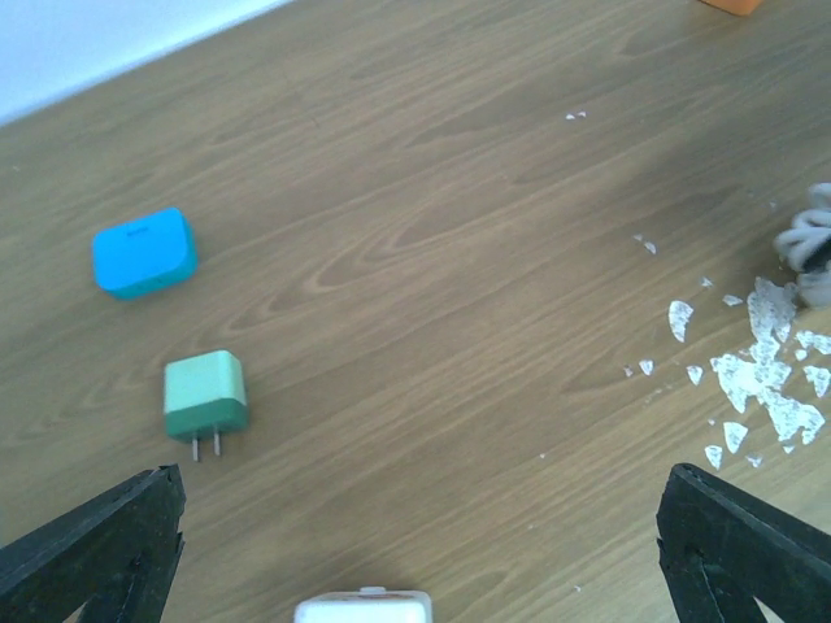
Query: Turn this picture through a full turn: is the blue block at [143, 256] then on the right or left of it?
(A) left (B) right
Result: A
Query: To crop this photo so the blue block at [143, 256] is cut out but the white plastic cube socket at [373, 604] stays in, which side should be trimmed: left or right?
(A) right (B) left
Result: B
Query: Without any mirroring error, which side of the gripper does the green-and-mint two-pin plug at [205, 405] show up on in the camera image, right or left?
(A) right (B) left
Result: B
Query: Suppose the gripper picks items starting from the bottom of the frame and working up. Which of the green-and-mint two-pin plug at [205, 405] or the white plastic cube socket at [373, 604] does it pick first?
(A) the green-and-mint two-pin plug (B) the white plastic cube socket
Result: B
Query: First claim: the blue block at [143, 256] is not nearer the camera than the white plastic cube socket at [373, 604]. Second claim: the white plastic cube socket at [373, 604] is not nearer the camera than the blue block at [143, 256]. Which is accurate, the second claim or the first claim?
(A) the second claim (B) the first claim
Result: B
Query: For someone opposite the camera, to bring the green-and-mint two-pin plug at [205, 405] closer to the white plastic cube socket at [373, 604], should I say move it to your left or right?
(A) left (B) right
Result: A
